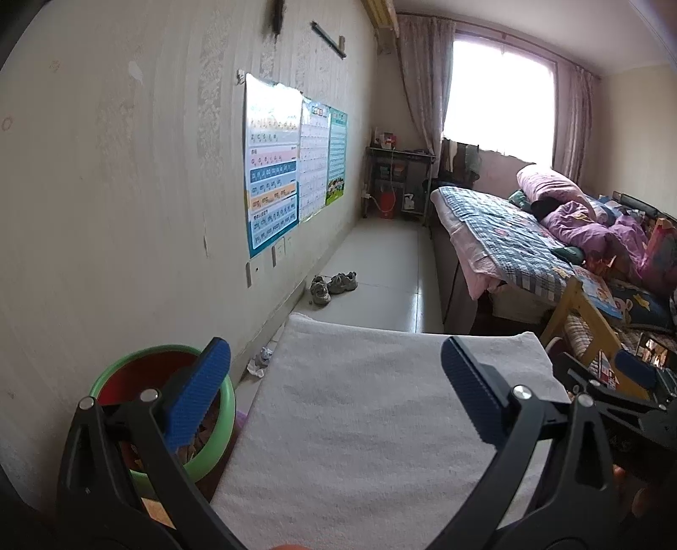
How far from the surface at (372, 340) is the surface at (402, 204)?
=> 2.38 metres.
Which is at less depth: the surface at (540, 210) or the surface at (440, 133)?
=> The surface at (540, 210).
How far off is the surface at (402, 204) from whoever took this picture?
=> 2.61 metres.
is the surface at (400, 105) behind the surface at (254, 144) depth-wise
(yes/no)
=> Yes.
Answer this for the image: the surface at (372, 340) closer to the camera than the surface at (228, 116)? (yes/no)
=> Yes.
how far is it the surface at (228, 116) to the surface at (254, 144)
=> 0.15 metres.
How far is it from the surface at (540, 210) over to the surface at (400, 105)?
=> 1.85 metres.
